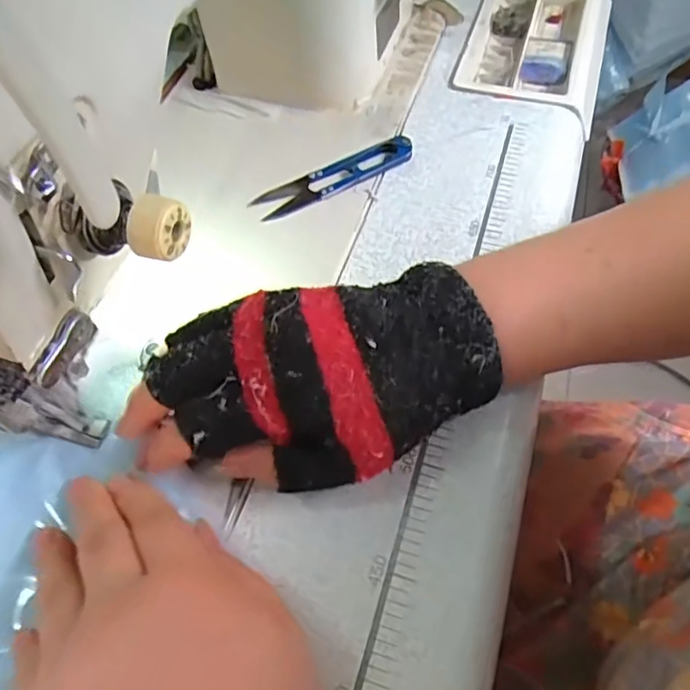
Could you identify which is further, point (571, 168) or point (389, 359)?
point (571, 168)

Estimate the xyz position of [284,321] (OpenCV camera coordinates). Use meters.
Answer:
(-0.024, -0.009, 0.234)

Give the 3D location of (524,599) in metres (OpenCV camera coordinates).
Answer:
(0.133, 0.189, 0.438)

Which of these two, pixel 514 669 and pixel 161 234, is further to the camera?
pixel 514 669

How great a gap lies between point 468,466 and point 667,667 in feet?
0.514

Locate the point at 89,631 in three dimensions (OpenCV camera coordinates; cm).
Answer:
(-8.3, 9.3, 19.2)

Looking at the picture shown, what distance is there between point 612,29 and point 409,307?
125.4 cm

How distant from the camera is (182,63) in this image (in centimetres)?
44.8

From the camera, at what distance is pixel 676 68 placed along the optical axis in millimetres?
1315

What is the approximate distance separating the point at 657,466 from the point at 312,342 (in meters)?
0.301

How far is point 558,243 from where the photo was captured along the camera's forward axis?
277 millimetres

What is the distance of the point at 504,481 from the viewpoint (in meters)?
0.272

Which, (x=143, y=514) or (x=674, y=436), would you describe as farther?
(x=674, y=436)

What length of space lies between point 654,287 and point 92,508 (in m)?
0.261

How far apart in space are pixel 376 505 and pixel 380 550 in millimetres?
20

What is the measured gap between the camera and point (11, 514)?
0.871 ft

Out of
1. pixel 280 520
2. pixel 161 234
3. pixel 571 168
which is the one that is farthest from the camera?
pixel 571 168

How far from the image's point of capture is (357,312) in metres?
0.245

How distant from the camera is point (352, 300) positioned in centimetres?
25.1

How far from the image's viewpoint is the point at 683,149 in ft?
3.239

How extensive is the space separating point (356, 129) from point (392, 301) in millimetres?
198

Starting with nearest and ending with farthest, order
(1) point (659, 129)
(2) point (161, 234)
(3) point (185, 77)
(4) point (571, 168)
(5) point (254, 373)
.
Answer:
(2) point (161, 234)
(5) point (254, 373)
(4) point (571, 168)
(3) point (185, 77)
(1) point (659, 129)

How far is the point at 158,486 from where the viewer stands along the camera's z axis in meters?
0.261
